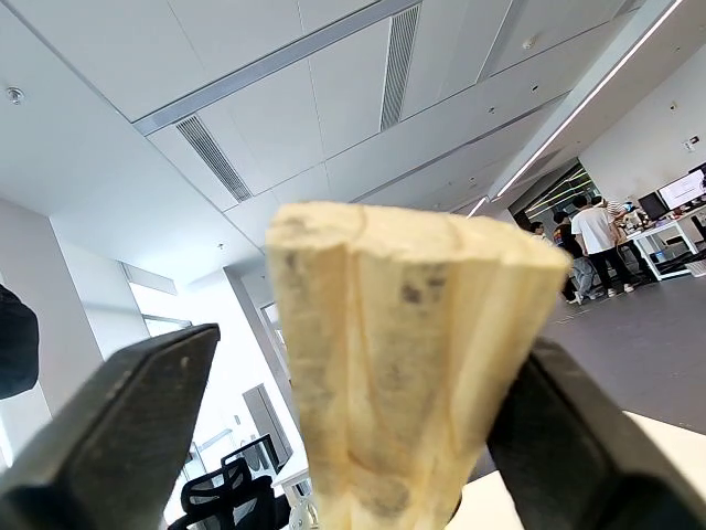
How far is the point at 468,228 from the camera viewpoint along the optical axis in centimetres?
6.8

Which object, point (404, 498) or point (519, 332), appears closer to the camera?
point (519, 332)

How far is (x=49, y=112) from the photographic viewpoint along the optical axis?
1.502m

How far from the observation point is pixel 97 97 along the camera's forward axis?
1547mm

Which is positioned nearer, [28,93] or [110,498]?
[110,498]

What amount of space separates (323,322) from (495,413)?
0.132 feet

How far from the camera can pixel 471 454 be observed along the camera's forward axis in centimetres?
7.3

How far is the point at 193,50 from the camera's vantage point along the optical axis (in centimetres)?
154.8

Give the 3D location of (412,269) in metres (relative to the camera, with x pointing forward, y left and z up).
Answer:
(0.058, -0.011, 0.004)

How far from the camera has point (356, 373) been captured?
7.0 centimetres

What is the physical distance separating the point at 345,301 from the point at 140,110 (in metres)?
2.156

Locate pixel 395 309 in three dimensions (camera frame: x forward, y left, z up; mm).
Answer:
(61, -9, -3)

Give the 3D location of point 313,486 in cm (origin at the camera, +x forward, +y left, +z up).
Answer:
(8.8, 0.9, -5.0)

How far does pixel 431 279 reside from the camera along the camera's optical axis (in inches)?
2.27

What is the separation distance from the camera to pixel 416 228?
0.067m

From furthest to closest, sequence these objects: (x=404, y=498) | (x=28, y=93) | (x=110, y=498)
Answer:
1. (x=28, y=93)
2. (x=404, y=498)
3. (x=110, y=498)

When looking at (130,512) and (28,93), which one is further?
(28,93)

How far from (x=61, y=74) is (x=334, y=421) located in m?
2.018

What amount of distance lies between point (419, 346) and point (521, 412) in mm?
24

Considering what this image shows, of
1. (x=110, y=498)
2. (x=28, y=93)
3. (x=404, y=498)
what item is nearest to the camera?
(x=110, y=498)

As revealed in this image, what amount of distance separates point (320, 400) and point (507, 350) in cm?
4.0

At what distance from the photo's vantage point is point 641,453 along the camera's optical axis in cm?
4.9
